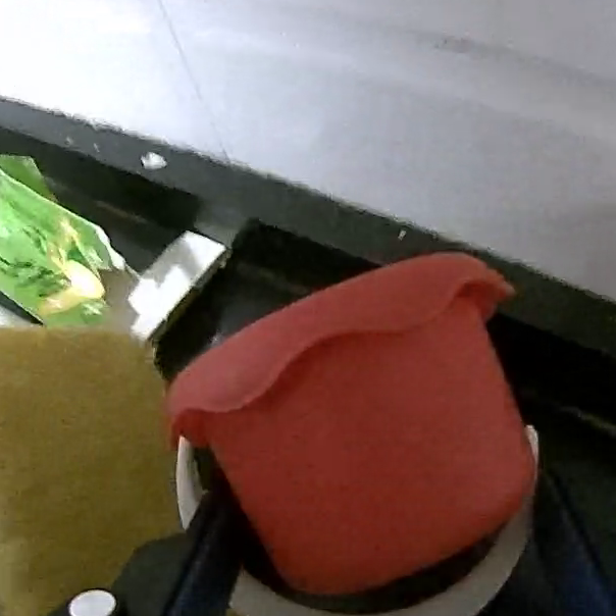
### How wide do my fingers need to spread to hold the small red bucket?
2.0 in, roughly.

